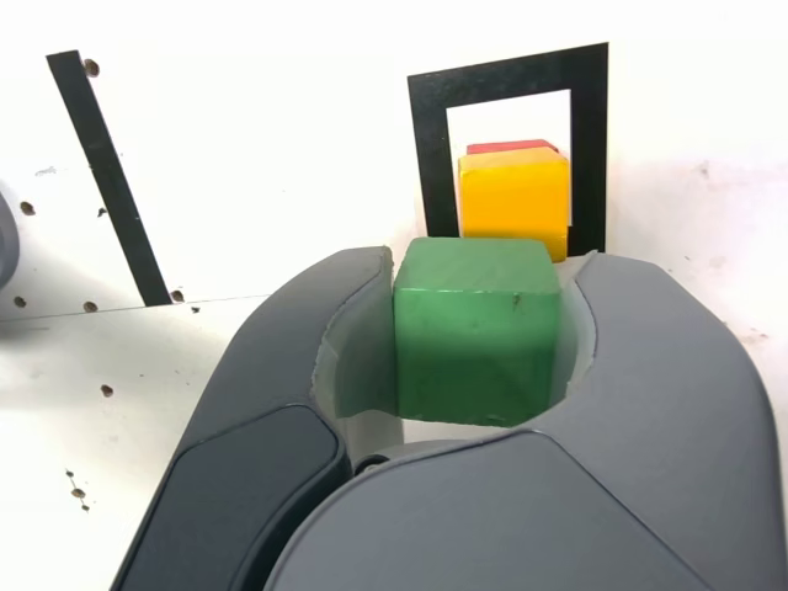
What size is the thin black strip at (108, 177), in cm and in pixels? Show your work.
Actual size: about 14.8 cm
Endpoints: (61, 53), (156, 304)
Size in the image = sqrt((156 - 61)^2 + (304 - 53)^2) = 268 px
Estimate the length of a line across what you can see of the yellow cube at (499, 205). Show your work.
Actual size: about 3.9 cm
Endpoints: (461, 205), (568, 205)
Size in the image = 568 - 461 = 107 px
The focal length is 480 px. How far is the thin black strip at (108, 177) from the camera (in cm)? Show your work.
Depth = focal length * actual size / size in the image = 480 * 14.8 / 268 = 26.5 cm
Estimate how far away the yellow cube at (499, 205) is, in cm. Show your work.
Depth = focal length * actual size / size in the image = 480 * 3.9 / 107 = 17.5 cm
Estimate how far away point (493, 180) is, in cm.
17.3
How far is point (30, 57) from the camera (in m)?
0.257
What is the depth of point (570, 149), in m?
0.247
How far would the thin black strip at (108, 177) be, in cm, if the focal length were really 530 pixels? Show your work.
Depth = focal length * actual size / size in the image = 530 * 14.8 / 268 = 29.3 cm
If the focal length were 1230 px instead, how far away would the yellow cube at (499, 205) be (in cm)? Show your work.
Depth = focal length * actual size / size in the image = 1230 * 3.9 / 107 = 44.8 cm
